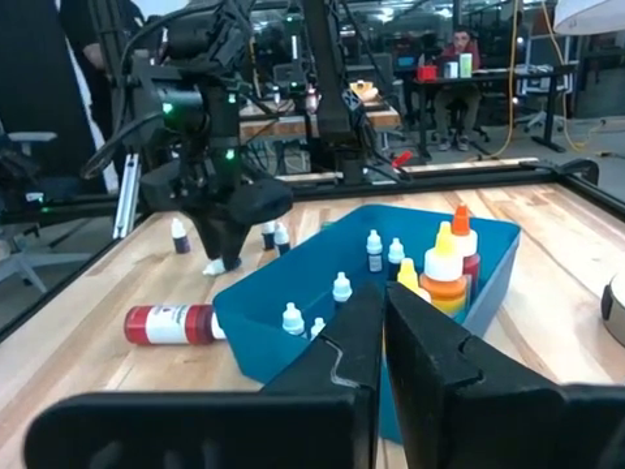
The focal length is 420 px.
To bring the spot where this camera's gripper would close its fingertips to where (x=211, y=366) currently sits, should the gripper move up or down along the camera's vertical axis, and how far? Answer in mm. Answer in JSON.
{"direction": "down", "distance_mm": 94}

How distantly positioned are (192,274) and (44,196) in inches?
18.09

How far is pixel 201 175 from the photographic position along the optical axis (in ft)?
1.48

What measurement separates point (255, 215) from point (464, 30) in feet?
12.90

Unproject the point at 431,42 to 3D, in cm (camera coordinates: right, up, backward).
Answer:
(107.0, 172.5, -373.7)

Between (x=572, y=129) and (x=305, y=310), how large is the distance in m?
4.52

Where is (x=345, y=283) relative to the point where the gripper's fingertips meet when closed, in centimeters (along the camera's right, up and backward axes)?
(1.1, -2.7, -28.4)

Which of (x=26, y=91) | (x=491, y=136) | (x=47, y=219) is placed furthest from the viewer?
(x=491, y=136)

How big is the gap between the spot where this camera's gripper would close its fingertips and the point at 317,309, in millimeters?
326

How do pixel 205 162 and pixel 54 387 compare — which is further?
pixel 205 162

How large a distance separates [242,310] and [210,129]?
19.8cm

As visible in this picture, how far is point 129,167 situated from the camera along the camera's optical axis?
73.8cm

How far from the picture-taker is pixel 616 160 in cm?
335.7

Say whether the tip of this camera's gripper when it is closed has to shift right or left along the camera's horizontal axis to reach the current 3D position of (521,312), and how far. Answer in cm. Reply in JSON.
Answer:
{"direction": "right", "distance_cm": 17.6}

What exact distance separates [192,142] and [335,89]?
0.30 metres

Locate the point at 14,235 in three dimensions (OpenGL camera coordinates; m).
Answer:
(-1.643, -0.003, -2.505)

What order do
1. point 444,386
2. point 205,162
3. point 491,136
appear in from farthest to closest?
1. point 491,136
2. point 205,162
3. point 444,386

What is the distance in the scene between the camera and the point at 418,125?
3599 mm

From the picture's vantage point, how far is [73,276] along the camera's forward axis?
22.37 inches

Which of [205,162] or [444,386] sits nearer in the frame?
[444,386]

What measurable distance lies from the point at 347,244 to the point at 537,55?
401.5 cm

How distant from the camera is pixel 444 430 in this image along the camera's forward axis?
0.06 m

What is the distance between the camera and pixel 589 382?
299 mm

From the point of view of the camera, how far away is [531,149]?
3.43 m

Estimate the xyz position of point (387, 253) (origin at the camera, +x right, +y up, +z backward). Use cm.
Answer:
(9.0, -2.2, -50.6)

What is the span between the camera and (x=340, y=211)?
0.69m

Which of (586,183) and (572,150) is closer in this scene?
(586,183)
